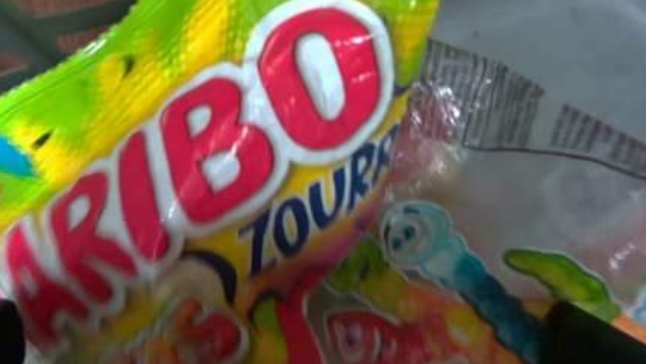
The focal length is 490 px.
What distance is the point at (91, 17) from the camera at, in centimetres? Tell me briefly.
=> The camera is separated from the point at (91, 17) by 10.6 centimetres.
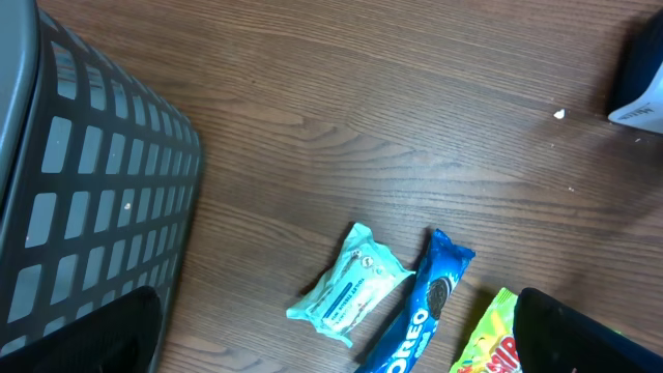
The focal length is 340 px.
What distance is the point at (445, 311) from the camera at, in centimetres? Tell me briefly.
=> The camera is separated from the point at (445, 311) by 38.8 centimetres.
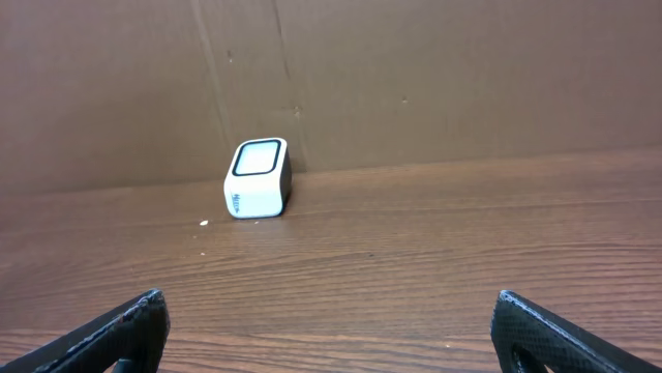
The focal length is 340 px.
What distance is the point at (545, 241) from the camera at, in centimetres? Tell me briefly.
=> The camera is separated from the point at (545, 241) by 37.5 centimetres.
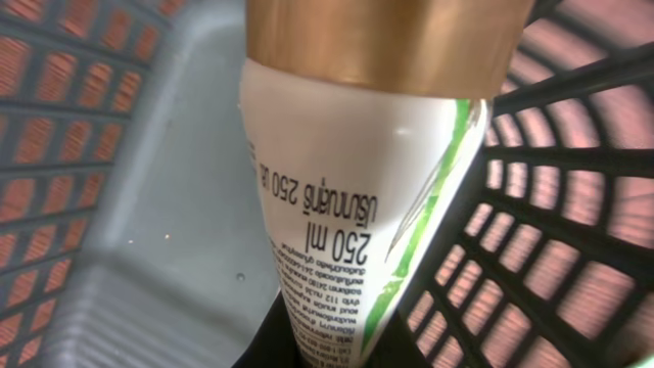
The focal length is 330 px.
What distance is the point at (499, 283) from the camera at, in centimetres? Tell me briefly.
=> The camera is separated from the point at (499, 283) by 14.5 centimetres.
